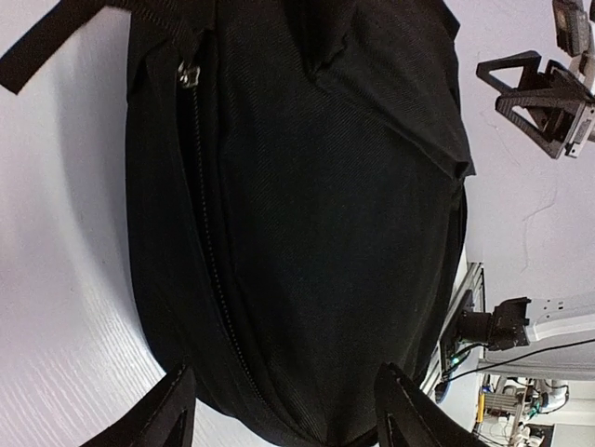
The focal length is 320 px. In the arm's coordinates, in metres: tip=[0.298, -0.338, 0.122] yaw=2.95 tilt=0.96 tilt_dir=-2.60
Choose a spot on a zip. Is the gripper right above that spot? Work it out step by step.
Zip: pixel (189, 74)
Where the gripper would land: (230, 356)
Error right in the image ≈ -0.032 m
Error up in the image ≈ 0.100 m
Image right, in the arm's axes = (cos(yaw), sin(yaw)) = (cos(2.95), sin(2.95)) = (-0.982, 0.190)
Image up, in the arm's axes = (-sin(yaw), cos(yaw)) = (-0.190, -0.982)
Move = error right × image right + error up × image up = -0.032 × (-0.982, 0.190) + 0.100 × (-0.190, -0.982) = (0.012, -0.104) m
New position = tip + move = (0.298, -0.338) + (0.012, -0.104) = (0.310, -0.442) m
Distance to move = √(0.012² + (-0.104)²) = 0.105 m
Lined up (within 0.02 m)? 0.105 ≥ 0.02, so no
